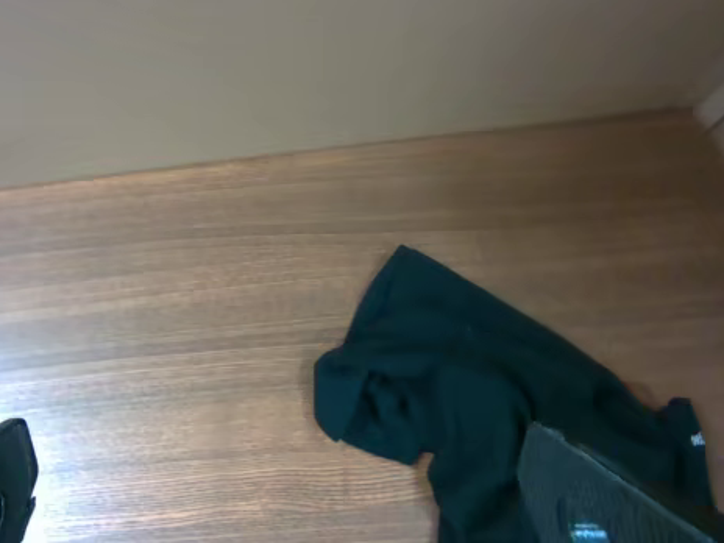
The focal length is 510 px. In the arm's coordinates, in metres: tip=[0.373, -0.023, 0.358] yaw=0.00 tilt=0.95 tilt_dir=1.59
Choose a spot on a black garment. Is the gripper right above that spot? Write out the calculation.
Black garment: at (447, 370)
Spot straight below the gripper: (299, 525)
Gap right in the picture ≈ 0.122 m
Gap up in the picture ≈ 0.111 m
Picture right, in the arm's axes = (cos(yaw), sin(yaw)) = (cos(0.00), sin(0.00)) = (1.000, 0.000)
Picture up, in the arm's axes = (-sin(yaw), cos(yaw)) = (0.000, 1.000)
Move = gap right × picture right + gap up × picture up = 0.122 × (1.000, 0.000) + 0.111 × (0.000, 1.000) = (0.122, 0.111) m
Goal = tip + move = (0.373, -0.023) + (0.122, 0.111) = (0.495, 0.088) m
Length of the move = √(0.122² + 0.111²) = 0.165 m
Lined up (within 0.02 m)? 0.165 ≥ 0.02, so no
